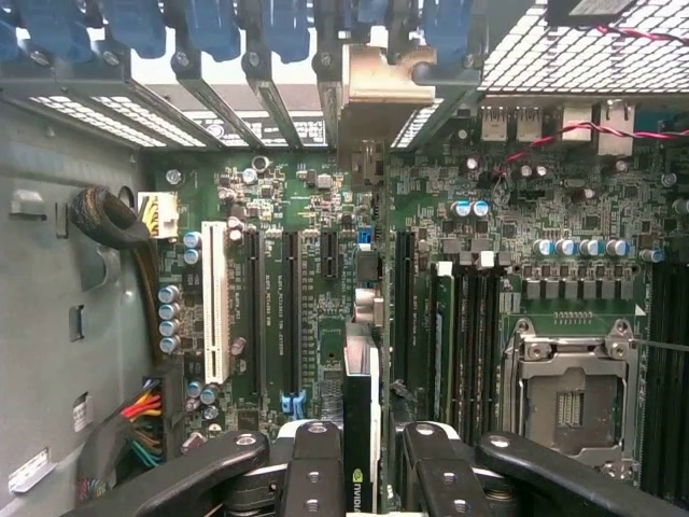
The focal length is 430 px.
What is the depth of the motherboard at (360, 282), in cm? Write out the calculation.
True span ~ 27.4 cm
Edges: (160, 262), (650, 311)
Span in pixels = sqrt((650 - 160)**2 + (311 - 262)**2) = 492 px
Depth = focal length * true span / span in pixels = 430 * 27.4 / 492 = 23.9 cm
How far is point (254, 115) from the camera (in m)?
0.166
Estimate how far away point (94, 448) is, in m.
0.176
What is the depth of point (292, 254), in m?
0.227
